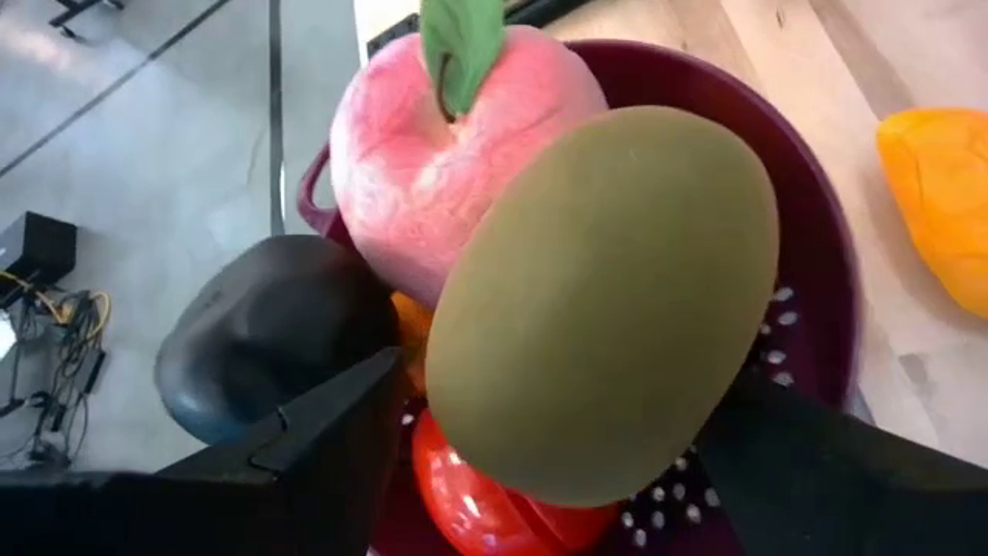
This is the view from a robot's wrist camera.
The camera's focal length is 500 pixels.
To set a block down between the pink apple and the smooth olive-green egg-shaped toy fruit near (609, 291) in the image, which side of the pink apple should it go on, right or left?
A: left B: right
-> B: right
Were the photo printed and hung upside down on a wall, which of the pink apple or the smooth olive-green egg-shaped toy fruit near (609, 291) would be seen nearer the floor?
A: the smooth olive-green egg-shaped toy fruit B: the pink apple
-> B: the pink apple
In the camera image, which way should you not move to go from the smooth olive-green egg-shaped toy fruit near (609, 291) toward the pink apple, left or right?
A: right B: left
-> A: right
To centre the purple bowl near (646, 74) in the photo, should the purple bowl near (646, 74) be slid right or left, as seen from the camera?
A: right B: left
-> B: left
